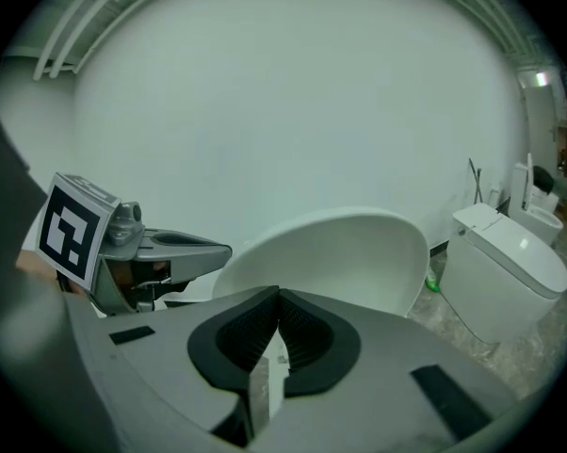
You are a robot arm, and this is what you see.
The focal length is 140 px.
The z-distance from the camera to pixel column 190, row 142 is 43.7 centimetres.
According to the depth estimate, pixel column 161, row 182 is 46.9 centimetres from the camera.
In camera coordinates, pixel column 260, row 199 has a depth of 49.8 centimetres.
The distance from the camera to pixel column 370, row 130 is 43.8 centimetres.
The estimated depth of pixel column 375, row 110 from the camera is 41.7 centimetres.
